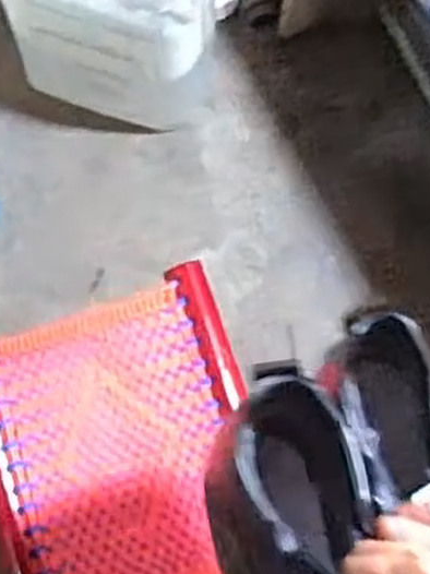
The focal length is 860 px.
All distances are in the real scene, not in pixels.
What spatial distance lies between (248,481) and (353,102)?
32.07 inches

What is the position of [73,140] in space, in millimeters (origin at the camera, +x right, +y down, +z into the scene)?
(-207, -213, 1253)

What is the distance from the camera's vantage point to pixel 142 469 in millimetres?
792

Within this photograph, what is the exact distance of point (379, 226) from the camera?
3.935 feet

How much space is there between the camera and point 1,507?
77.9 cm

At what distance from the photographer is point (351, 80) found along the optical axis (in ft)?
3.834

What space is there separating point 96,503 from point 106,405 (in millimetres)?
92

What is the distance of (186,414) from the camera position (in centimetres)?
80.4

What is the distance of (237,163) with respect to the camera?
117.4cm

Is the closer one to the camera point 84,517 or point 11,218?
point 84,517

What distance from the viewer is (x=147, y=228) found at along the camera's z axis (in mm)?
1154

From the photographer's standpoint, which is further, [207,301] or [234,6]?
[234,6]

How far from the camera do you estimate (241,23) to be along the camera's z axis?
120.4cm

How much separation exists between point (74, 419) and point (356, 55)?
0.640 meters

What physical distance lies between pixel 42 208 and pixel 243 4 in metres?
0.392

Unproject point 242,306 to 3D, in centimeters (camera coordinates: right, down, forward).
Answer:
(3.6, 2.6, 114.6)

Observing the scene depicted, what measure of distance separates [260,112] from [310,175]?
0.111 meters

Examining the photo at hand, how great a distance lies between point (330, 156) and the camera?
1.212 meters

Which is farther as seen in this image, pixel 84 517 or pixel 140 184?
pixel 140 184

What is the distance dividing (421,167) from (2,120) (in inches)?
23.08

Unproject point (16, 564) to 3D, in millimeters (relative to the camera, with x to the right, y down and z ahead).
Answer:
(-183, 256, 765)
